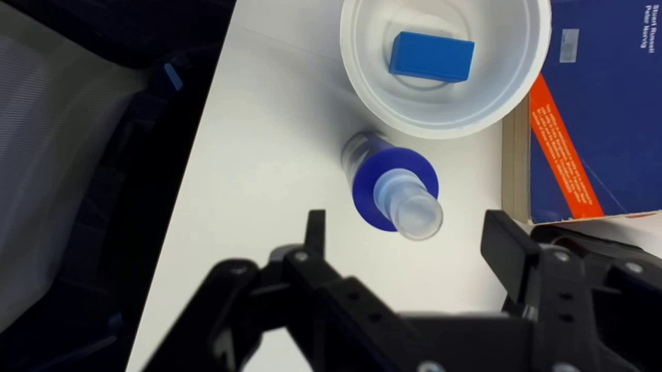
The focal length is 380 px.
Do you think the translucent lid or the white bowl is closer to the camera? the translucent lid
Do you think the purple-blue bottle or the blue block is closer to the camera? the purple-blue bottle
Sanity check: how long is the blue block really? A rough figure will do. 64 mm
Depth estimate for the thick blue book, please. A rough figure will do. 314 mm
